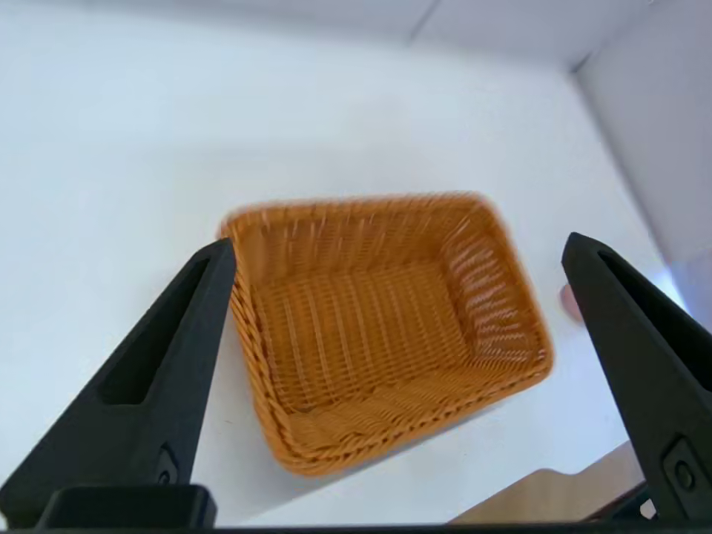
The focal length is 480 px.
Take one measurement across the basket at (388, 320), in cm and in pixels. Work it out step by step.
Physical span ≈ 19.3 cm
Opposite edges: (344, 201), (422, 435)
Span in the image = √((422 − 344)² + (435 − 201)²) = 247 px
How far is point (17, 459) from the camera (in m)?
0.304
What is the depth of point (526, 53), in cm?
79.0
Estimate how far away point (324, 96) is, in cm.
55.3
